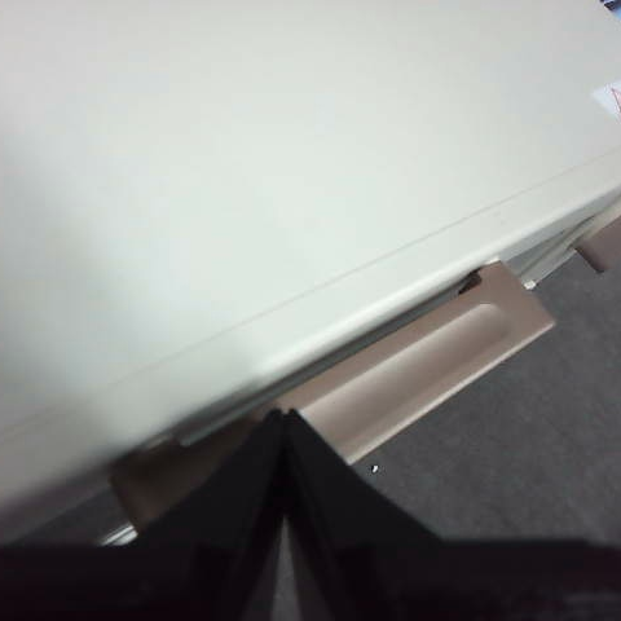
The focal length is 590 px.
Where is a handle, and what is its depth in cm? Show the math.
Location: (428, 364)
Endpoints: (396, 331), (441, 402)
Size in pixels = √((441 − 396)² + (402 − 331)²) = 84 px
Real size ≈ 2.2 cm
Distance from the camera = focal length × real size ÷ size in pixels = 590 × 2.2 ÷ 84 = 15.5 cm
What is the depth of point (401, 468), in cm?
35.4
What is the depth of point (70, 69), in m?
0.146
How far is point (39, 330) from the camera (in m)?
0.117
